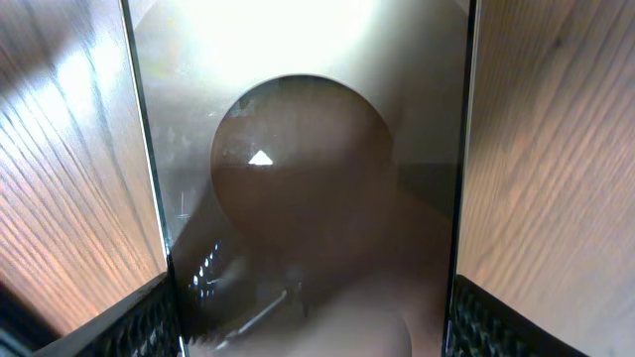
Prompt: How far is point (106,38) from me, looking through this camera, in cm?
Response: 15.3 cm

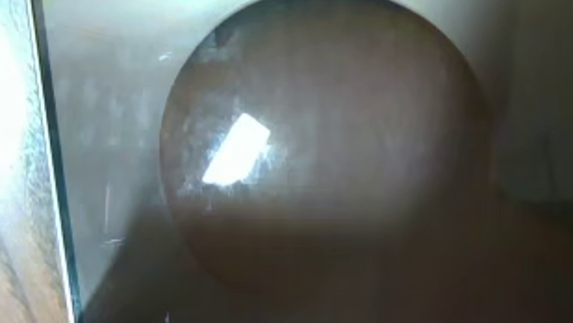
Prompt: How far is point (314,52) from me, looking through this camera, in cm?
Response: 8.2 cm

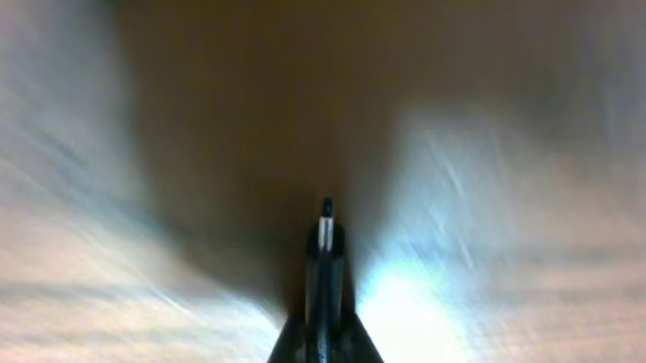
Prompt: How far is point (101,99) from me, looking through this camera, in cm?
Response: 6.7 cm

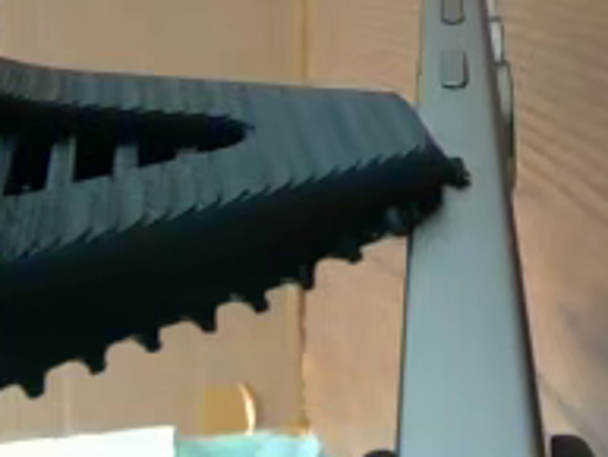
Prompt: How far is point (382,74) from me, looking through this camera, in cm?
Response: 56.1 cm

